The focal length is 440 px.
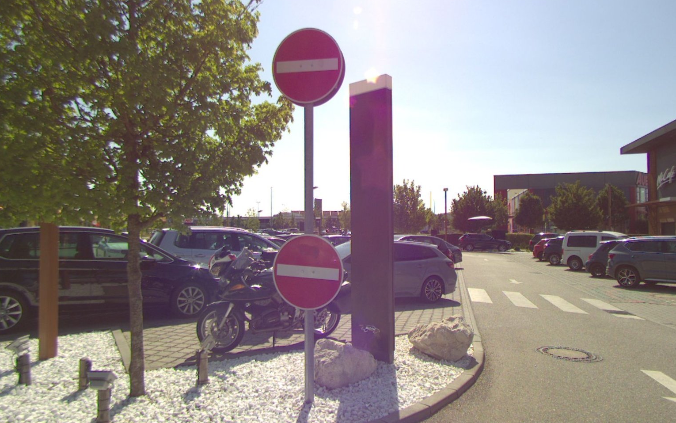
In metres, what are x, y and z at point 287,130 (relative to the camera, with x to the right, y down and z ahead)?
(-0.46, -0.72, 4.03)

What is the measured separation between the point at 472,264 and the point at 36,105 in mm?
22877

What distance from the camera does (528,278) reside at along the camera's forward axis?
54.5 ft

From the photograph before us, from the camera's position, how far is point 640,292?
12915 mm

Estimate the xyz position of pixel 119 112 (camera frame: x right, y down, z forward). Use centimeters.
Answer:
(-142, -62, 286)

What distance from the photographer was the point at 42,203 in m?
3.22

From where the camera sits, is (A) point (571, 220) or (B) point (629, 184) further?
(B) point (629, 184)

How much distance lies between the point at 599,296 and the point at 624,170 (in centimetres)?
7836

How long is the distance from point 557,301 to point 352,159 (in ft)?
27.9

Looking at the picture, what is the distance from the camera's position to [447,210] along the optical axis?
4383 centimetres

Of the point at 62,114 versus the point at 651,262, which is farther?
the point at 651,262

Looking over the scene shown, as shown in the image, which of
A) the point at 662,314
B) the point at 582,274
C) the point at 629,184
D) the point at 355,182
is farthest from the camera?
the point at 629,184

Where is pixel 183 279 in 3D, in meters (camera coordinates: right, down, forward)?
(-2.70, 1.13, 7.62)

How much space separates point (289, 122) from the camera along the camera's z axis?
160 inches

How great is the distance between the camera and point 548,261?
2688cm

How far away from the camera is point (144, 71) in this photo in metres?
2.54

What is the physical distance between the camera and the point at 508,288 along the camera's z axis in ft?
43.6

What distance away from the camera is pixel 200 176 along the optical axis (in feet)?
11.6

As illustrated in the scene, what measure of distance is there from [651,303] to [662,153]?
3411 centimetres

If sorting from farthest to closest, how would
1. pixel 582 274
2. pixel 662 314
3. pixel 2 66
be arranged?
pixel 582 274, pixel 662 314, pixel 2 66

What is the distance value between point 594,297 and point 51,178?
1287 centimetres

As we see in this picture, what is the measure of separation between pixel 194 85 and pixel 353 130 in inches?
92.4

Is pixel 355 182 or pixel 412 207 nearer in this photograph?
pixel 355 182
